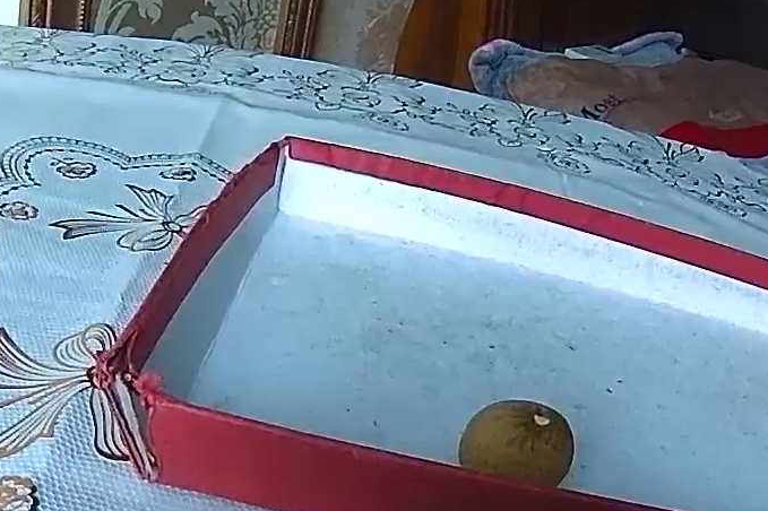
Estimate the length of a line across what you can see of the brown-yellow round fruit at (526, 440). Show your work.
Physical size ~ 3.1 cm
Edges: (464, 427), (574, 451)
Size in pixels = sqrt((574 - 464)**2 + (451 - 427)**2) = 113 px
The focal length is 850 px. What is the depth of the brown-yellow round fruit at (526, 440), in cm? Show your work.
Depth = focal length * physical size / size in pixels = 850 * 3.1 / 113 = 23.3 cm
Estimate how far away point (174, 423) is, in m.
0.196
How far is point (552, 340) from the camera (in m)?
0.315
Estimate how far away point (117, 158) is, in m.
0.400
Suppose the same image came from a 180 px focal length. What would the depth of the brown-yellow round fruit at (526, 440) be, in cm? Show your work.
Depth = focal length * physical size / size in pixels = 180 * 3.1 / 113 = 4.9 cm
